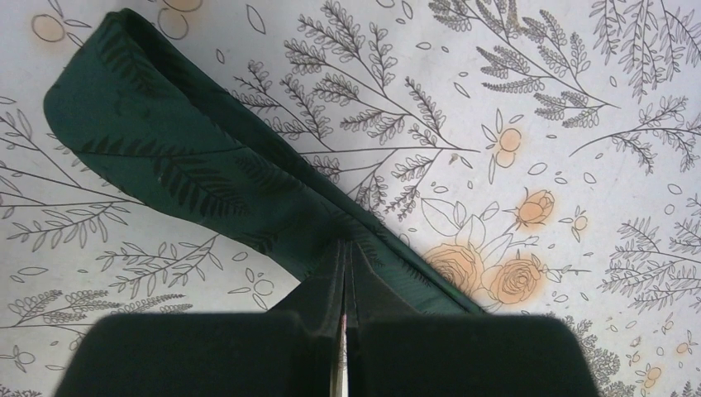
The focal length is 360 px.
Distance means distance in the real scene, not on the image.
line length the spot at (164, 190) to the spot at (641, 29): 8.2 inches
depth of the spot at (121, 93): 4.7 inches
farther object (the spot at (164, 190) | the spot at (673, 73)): The spot at (673, 73)
